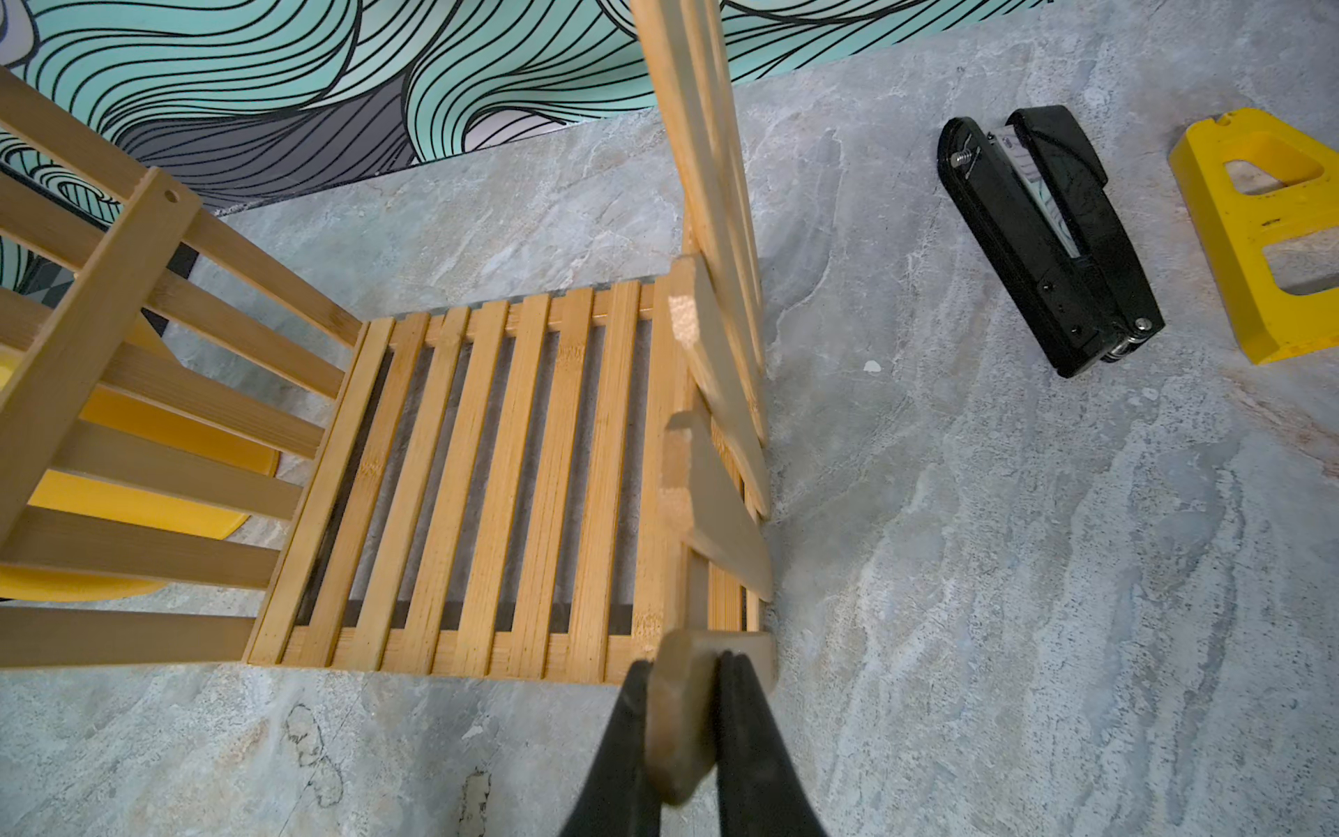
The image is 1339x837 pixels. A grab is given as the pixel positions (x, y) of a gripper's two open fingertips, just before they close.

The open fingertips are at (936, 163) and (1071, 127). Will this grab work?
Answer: No

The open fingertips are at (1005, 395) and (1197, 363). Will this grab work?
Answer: No

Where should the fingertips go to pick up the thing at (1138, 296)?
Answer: [[974, 266], [1120, 195]]

